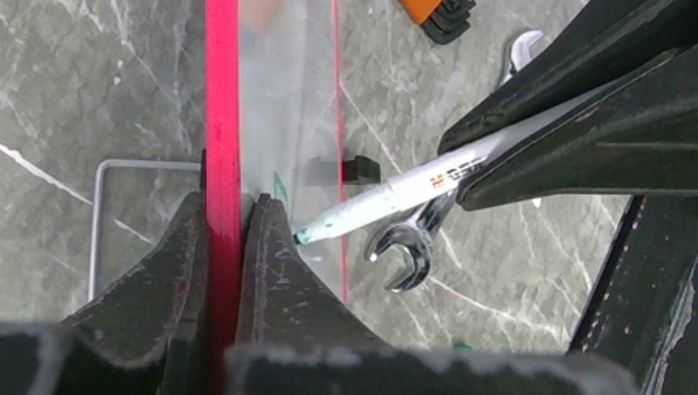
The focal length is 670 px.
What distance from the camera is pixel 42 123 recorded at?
1.191ft

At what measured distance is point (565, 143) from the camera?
177 millimetres

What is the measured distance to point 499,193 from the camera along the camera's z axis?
191mm

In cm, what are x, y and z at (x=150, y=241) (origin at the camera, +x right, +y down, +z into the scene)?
(-11.7, 2.6, 38.6)

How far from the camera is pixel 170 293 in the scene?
0.089 m

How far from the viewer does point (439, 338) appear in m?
0.465

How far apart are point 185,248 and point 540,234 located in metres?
0.431

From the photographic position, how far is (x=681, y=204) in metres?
0.560

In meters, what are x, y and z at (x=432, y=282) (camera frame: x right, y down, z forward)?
(0.054, 0.055, 0.465)

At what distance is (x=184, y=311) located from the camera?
3.28 inches

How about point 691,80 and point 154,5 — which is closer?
point 691,80

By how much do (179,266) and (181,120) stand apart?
0.314 meters

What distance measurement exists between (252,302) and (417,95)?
396 mm

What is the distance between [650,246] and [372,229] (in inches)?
9.22

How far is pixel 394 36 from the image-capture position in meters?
0.465

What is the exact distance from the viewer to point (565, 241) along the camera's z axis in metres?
0.515

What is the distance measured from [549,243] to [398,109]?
0.151m

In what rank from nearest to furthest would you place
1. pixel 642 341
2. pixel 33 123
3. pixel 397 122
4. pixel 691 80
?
pixel 691 80, pixel 33 123, pixel 397 122, pixel 642 341

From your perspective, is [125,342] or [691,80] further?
[691,80]

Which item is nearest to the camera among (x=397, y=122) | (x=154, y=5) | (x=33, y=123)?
(x=33, y=123)

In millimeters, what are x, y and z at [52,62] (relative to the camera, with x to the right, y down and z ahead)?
(-172, -77, 366)

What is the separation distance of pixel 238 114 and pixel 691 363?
522 mm

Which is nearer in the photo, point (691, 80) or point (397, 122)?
point (691, 80)
